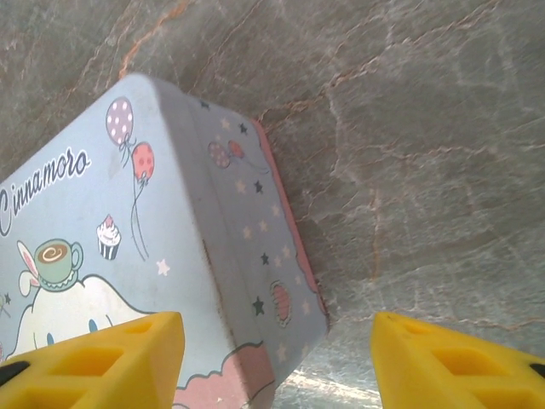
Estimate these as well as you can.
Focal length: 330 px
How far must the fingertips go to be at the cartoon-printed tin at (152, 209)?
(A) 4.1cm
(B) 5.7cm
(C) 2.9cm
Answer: B
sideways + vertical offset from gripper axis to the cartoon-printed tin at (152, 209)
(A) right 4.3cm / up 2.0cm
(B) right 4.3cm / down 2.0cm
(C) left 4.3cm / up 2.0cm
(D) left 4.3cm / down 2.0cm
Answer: C
